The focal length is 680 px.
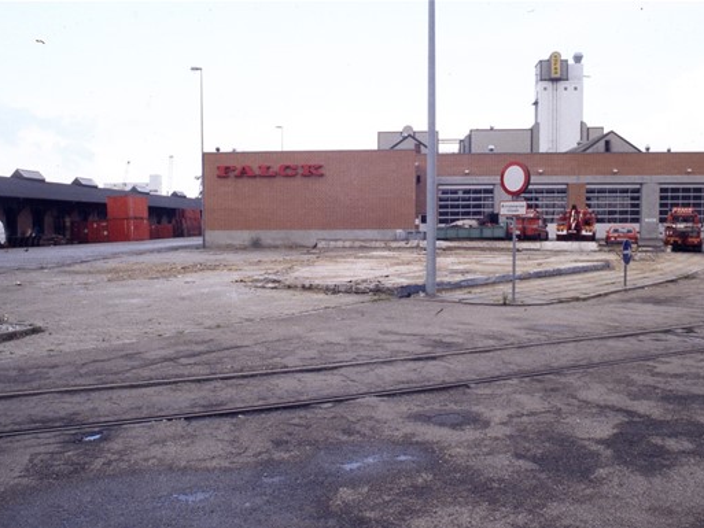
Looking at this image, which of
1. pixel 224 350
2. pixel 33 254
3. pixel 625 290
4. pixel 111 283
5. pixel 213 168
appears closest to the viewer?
pixel 224 350

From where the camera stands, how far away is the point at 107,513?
4.18 metres

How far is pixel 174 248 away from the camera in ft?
149

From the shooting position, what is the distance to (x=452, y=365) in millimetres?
8176

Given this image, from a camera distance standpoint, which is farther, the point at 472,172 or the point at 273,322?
the point at 472,172

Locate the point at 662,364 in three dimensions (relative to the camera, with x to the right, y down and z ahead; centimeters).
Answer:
(376, 121, 816)

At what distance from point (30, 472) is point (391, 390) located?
345 cm

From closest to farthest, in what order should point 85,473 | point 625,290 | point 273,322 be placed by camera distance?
point 85,473, point 273,322, point 625,290

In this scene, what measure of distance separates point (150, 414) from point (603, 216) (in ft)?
174

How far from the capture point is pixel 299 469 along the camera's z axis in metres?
4.85

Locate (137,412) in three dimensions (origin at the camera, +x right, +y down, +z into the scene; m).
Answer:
(-2.01, 1.39, 6.41)

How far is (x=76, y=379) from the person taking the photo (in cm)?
772

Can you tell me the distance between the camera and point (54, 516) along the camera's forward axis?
4153 mm

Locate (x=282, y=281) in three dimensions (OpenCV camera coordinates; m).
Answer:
(-1.91, 0.49, 18.54)

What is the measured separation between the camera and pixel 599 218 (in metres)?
54.0

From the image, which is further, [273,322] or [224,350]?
[273,322]

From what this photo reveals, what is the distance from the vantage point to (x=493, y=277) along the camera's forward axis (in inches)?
755

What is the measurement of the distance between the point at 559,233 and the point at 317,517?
138 ft

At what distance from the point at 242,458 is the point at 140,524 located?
118 centimetres

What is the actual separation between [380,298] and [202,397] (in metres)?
8.48

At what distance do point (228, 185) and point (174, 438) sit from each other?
147 feet

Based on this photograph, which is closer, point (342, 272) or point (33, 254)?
point (342, 272)

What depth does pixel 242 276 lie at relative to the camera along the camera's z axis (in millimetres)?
22159
